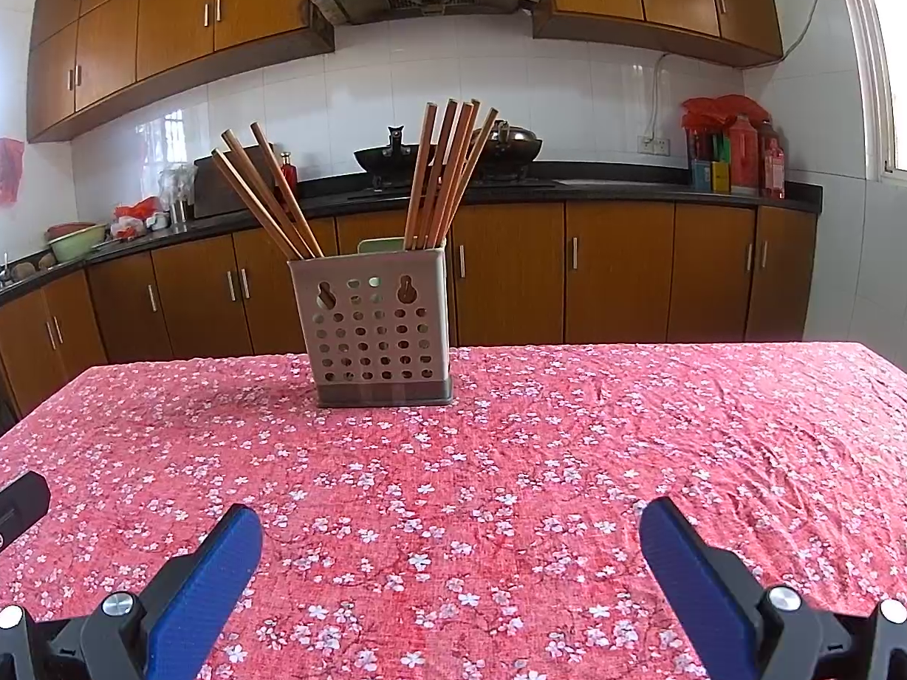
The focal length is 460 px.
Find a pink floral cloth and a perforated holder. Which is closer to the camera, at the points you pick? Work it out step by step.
Pink floral cloth: pixel (454, 658), depth ≈ 18.5 cm
Perforated holder: pixel (372, 308), depth ≈ 37.5 cm
Depths: 18.5 < 37.5
Answer: pink floral cloth
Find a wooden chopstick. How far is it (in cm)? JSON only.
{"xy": [425, 149], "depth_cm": 29.0}
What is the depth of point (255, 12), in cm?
120.6
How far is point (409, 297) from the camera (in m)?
0.374
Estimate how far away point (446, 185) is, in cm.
30.9
